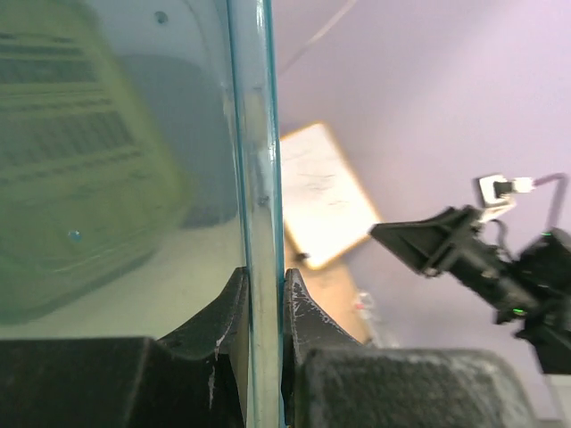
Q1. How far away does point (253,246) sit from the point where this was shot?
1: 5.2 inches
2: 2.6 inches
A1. 1

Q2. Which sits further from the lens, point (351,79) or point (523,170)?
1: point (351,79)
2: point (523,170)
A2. 1

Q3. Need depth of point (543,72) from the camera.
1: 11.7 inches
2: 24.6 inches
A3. 2

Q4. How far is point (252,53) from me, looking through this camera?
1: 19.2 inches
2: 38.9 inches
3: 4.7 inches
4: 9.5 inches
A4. 3

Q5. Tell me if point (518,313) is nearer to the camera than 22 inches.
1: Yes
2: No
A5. 1

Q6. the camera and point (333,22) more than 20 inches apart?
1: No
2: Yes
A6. 2

